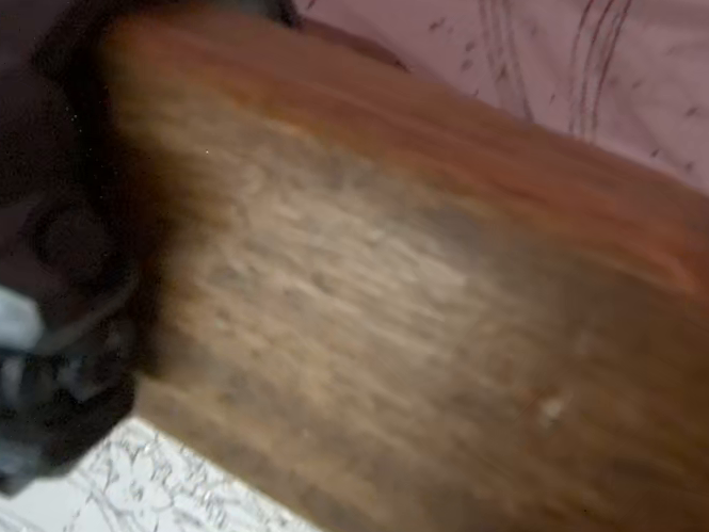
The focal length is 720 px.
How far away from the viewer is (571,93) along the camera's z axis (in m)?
0.141

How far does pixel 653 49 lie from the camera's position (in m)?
0.134

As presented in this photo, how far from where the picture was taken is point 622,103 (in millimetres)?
138

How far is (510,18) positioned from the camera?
0.472 ft
